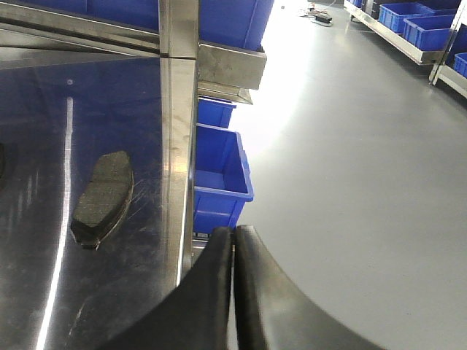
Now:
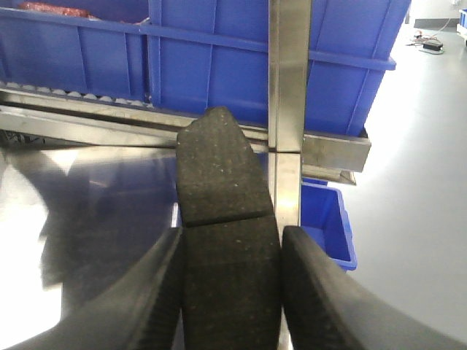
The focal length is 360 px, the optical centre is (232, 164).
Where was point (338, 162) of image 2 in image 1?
[235, 78]
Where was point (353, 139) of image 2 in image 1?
[250, 52]
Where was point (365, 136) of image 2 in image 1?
[261, 51]
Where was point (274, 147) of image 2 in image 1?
[167, 53]
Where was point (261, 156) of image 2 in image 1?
[152, 60]
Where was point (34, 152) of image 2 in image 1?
out of view
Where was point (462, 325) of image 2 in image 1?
[345, 254]
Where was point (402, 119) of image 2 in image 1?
[296, 81]
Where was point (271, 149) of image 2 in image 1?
[164, 55]
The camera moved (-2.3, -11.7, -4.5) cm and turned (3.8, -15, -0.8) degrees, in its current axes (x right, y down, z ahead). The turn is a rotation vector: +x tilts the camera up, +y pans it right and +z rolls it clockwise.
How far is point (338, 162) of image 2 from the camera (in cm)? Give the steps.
Match in image 1: (235, 78)
Lens distortion: small
Without the rotation = (235, 78) rotated by (-3.8, 15, 0.8) degrees = (332, 101)
Shift in y = 101 - 162 = -61 px
Pixels from centre = 101 - 164 = -63 px
Depth = (focal length × move down - pixels from centre × move ahead) / shift = (360 × (-11.7) - (-63) × (-4.5)) / (-61) = (-4212 - 283.5) / (-61) = -4495.5 / (-61) = 73.7 cm
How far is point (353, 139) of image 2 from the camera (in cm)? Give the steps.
Match in image 1: (250, 52)
Lens distortion: small
Without the rotation = (250, 52) rotated by (-3.8, 15, 0.8) degrees = (348, 74)
Shift in y = 74 - 139 = -65 px
Pixels from centre = 74 - 164 = -90 px
Depth = (focal length × move down - pixels from centre × move ahead) / shift = (360 × (-11.7) - (-90) × (-4.5)) / (-65) = (-4212 - 405) / (-65) = -4617 / (-65) = 71.0 cm
